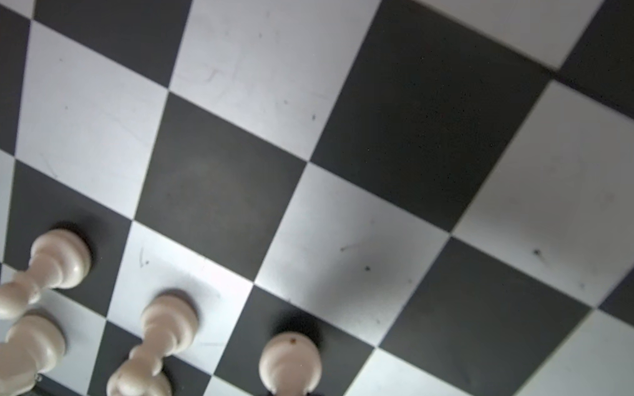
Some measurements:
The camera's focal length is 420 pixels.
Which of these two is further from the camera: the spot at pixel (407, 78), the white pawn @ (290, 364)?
white pawn @ (290, 364)
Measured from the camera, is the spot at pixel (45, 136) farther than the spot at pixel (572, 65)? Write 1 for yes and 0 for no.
1
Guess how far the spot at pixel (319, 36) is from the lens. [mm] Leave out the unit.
85
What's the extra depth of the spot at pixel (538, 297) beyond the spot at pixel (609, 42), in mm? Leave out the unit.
22
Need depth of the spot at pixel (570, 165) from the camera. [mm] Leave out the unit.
89
